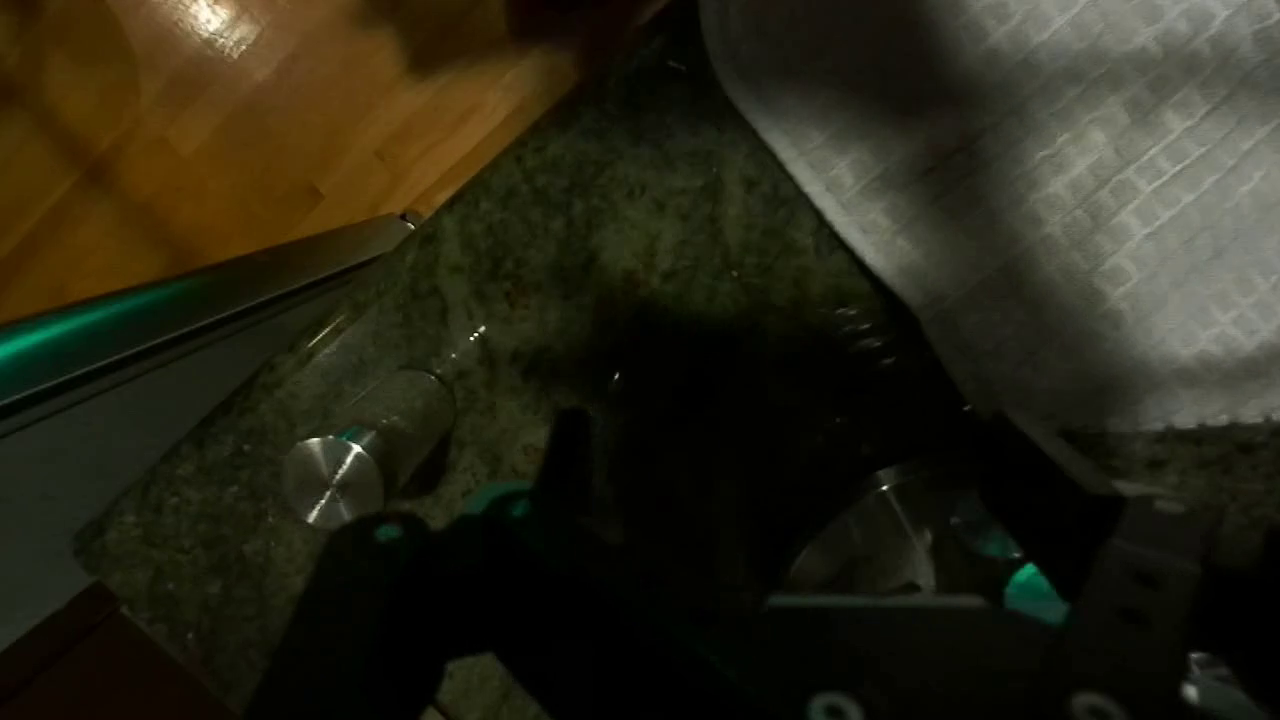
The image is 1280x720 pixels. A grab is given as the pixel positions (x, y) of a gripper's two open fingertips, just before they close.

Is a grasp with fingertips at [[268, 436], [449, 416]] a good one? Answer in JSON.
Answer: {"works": true}

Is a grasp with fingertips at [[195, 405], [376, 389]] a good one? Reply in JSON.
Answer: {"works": false, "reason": "slips"}

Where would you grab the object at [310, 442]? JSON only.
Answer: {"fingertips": [[311, 400], [416, 502]]}

